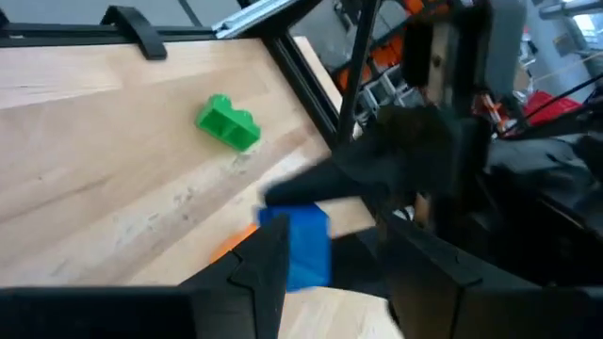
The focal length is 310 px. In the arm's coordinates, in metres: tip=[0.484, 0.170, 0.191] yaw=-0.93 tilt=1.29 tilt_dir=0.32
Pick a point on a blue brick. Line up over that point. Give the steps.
Blue brick: pixel (300, 244)
Spot straight below the gripper: (310, 234)
Offset right in the image ≈ 0.001 m
Offset up in the image ≈ -0.001 m
Image right, in the arm's axes = (cos(yaw), sin(yaw)) = (cos(-0.93), sin(-0.93)) = (0.598, -0.802)
Image up, in the arm's axes = (-sin(yaw), cos(yaw)) = (0.802, 0.598)
Move = offset right × image right + offset up × image up = 0.001 × (0.598, -0.802) + (-0.001) × (0.802, 0.598) = (0.000, -0.001) m
New position = tip + move = (0.484, 0.170) + (0.000, -0.001) = (0.484, 0.169) m
Distance to move = √(0.000² + (-0.001)²) = 0.001 m
Lined up before the move (within 0.02 m)? 0.001 < 0.02, so yes
